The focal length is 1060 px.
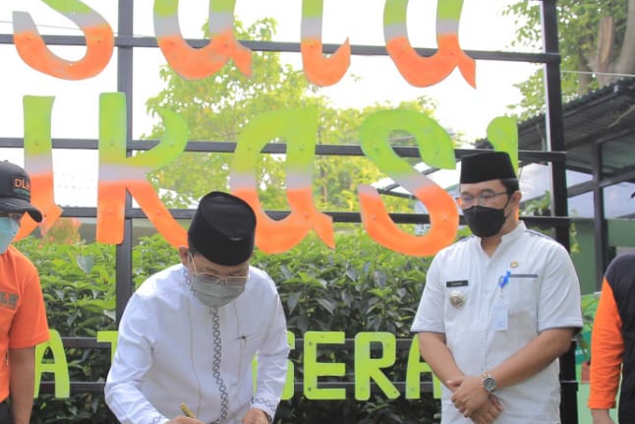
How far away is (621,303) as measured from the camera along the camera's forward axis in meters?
3.83

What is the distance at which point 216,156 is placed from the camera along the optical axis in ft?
60.3

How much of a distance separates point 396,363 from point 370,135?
99cm

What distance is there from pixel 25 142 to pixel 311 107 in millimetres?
1156

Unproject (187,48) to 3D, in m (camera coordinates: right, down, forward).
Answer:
(-0.52, -0.65, 4.17)

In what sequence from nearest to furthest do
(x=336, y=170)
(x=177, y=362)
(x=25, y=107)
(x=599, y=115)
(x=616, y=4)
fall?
(x=177, y=362) → (x=25, y=107) → (x=599, y=115) → (x=616, y=4) → (x=336, y=170)

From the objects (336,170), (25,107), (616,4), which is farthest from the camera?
(336,170)

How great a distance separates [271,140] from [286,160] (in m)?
0.10

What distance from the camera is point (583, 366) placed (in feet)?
15.5

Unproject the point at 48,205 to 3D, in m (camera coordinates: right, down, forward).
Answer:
(-1.04, -0.03, 4.02)

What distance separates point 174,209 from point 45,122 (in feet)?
2.02

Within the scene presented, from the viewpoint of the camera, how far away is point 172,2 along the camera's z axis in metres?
4.14

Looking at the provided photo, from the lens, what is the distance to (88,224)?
219 inches

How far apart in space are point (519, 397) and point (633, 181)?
6471 mm

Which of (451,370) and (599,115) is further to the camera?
(599,115)

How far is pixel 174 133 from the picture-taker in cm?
413

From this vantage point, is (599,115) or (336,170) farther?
(336,170)

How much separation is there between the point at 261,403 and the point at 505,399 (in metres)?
0.86

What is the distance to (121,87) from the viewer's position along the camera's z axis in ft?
13.5

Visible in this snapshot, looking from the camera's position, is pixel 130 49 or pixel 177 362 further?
pixel 130 49

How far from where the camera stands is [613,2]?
56.1 feet

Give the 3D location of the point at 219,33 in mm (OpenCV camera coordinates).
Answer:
(-389, -705, 4190)

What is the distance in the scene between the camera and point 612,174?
10099mm
